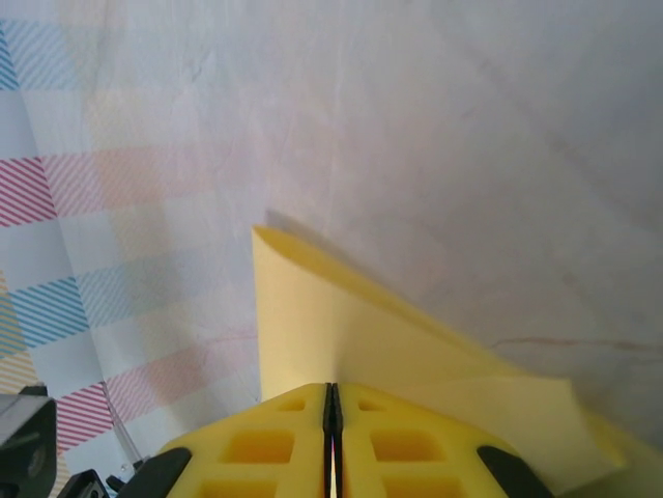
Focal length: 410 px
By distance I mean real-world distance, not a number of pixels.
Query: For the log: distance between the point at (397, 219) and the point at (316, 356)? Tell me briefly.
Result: Approximately 4.1 centimetres.
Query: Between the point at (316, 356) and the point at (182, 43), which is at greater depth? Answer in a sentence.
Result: I think the point at (182, 43).
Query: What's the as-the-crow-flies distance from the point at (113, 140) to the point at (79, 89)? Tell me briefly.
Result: roughly 6.5 centimetres
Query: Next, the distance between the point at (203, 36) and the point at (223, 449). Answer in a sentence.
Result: My estimate is 10.1 centimetres.
